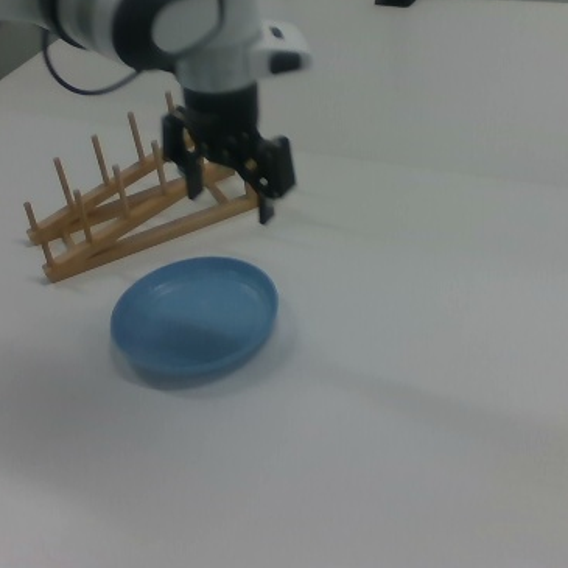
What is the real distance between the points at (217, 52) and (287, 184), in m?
0.17
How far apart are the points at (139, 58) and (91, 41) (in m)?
0.05
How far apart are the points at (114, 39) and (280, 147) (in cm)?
22.6
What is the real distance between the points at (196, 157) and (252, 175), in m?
0.07
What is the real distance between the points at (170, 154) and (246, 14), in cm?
21.0
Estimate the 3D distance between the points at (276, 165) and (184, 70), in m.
0.13
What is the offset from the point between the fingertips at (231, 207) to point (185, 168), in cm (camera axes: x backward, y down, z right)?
1.3, -4.1, -4.7
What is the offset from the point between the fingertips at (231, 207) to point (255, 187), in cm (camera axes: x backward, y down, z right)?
5.8, -2.1, 2.7
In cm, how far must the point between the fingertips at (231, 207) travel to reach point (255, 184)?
7.0
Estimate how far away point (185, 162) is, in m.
0.99
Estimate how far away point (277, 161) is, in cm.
91.5
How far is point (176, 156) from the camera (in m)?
1.00
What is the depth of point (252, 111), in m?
0.91
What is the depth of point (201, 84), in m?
0.87
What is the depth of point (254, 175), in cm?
94.4
